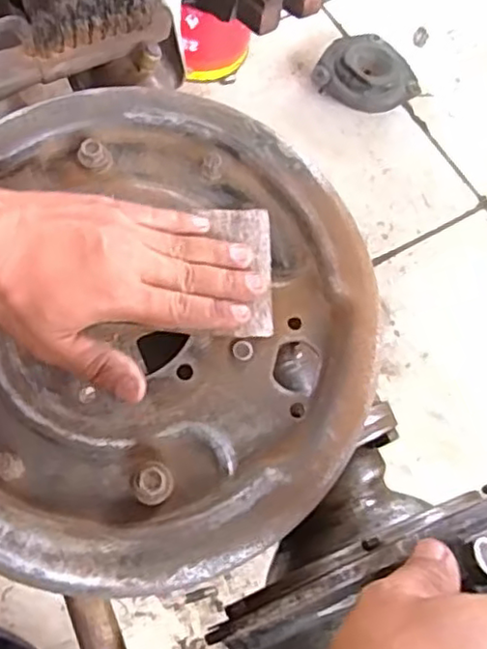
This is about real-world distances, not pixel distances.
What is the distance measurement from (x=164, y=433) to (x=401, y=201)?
1.956 feet

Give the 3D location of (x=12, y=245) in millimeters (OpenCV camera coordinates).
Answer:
(-122, -41, 323)

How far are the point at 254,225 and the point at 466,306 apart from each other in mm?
501

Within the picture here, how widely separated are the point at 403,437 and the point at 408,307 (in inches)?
6.15

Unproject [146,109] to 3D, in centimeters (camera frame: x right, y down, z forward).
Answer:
(-6.5, -14.4, 41.0)

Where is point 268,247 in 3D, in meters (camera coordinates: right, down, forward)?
(0.015, -0.048, 0.400)

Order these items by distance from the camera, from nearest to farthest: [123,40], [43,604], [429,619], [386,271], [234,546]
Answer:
[429,619]
[234,546]
[123,40]
[43,604]
[386,271]

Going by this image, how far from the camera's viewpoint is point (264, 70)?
905 millimetres

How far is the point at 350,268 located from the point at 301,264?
3.1cm

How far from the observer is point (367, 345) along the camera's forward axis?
379mm

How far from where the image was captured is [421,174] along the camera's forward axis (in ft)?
2.872

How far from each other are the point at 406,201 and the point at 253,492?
23.76 inches

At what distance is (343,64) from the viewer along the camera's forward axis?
857mm

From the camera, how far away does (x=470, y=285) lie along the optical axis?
834 mm

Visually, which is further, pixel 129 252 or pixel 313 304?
pixel 313 304

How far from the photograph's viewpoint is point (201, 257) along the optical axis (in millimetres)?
382

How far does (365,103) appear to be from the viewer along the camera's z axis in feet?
2.824

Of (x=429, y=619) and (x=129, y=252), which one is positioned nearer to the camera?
(x=429, y=619)

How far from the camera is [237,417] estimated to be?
0.373 meters

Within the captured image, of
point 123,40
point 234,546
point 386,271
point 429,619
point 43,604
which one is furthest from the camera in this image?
point 386,271

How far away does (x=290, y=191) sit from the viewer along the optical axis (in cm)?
40.5

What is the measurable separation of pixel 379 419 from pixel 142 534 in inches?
6.04

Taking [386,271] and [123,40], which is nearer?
[123,40]
